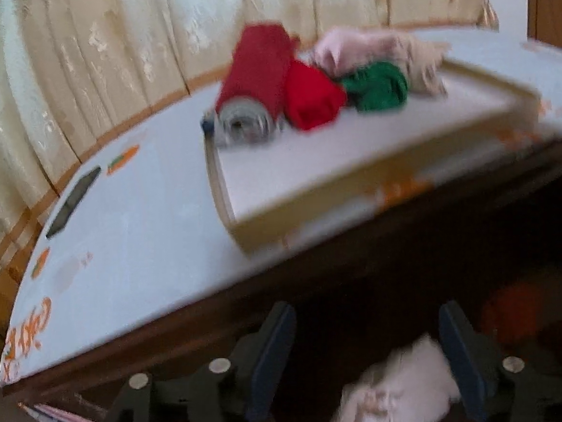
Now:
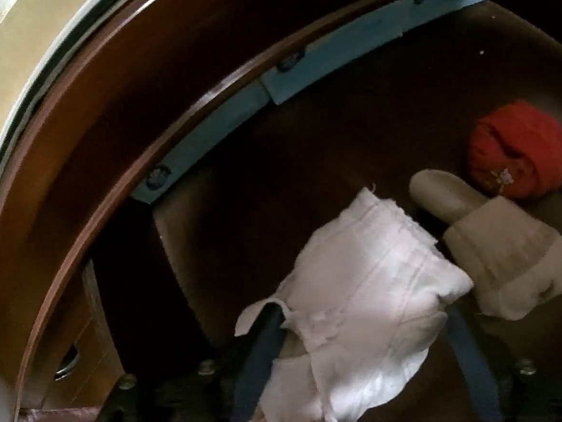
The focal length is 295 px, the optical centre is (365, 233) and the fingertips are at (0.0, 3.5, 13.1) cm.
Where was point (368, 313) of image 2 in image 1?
[415, 396]
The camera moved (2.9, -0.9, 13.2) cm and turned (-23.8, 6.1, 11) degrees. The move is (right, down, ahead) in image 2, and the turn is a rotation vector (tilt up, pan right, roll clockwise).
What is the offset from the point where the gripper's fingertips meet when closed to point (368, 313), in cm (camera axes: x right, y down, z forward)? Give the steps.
Match in image 1: (415, 396)
Lens distortion: too large to triangulate
Depth ≈ 10.2 cm
Right of the camera = (x - centre x) × depth / focal length = (368 - 365) × 10.2 / 295 = 0.1 cm
Down from the camera = (y - centre y) × depth / focal length = (313 - 233) × 10.2 / 295 = 2.8 cm
Offset = (right, down, depth) - fingertips = (0.1, 2.8, 10.2) - (0.0, 3.5, 13.1) = (0.1, -0.7, -2.9) cm
If I closed now, would that point be between the fingertips? maybe
